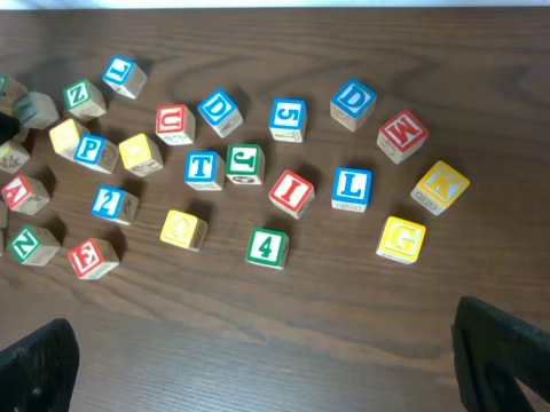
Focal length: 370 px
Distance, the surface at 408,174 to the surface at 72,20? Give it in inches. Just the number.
18
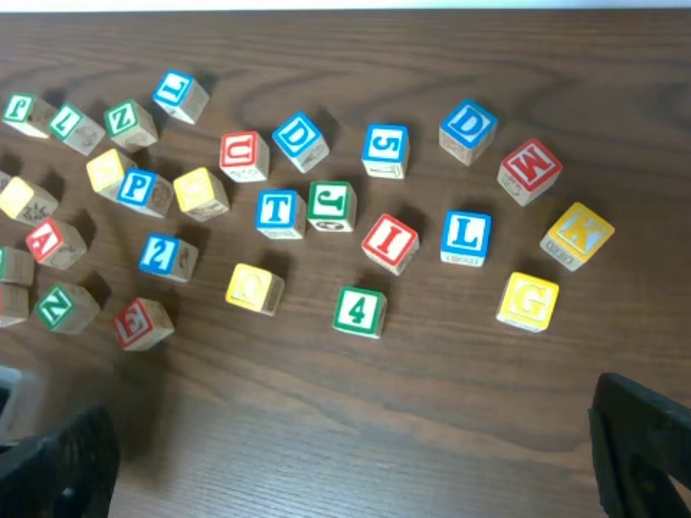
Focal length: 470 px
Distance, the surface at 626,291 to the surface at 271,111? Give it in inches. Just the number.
12
